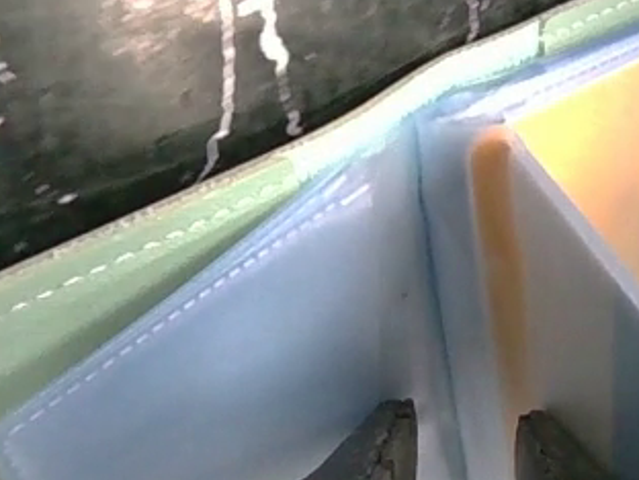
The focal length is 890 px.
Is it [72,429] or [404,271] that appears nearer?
[72,429]

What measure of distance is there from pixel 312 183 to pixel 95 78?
3.1cm

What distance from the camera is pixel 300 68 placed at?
4.49 inches

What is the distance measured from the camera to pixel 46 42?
99mm

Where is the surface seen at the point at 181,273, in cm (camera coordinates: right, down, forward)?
(-1.7, 0.5, 12.0)

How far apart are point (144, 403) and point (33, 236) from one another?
1.20 inches

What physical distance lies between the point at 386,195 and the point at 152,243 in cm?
3.5

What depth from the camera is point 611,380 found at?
0.380ft

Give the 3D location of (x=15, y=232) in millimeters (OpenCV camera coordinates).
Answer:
(-33, 0, 106)

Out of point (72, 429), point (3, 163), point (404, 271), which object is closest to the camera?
point (3, 163)

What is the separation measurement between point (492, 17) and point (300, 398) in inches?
2.56

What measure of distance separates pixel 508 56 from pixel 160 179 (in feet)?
0.175

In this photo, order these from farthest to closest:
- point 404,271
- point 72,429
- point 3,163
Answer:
point 404,271 → point 72,429 → point 3,163

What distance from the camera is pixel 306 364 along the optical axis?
0.140 m

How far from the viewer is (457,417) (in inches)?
6.39

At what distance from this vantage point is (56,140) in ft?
0.341

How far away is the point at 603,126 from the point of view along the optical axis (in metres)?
0.142

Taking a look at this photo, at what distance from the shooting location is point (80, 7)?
0.326 feet

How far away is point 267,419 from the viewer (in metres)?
0.141

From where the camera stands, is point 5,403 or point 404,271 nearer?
point 5,403

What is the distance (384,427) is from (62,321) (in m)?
0.046

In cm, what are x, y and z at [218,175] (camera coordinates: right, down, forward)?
(-1.2, -0.8, 11.5)
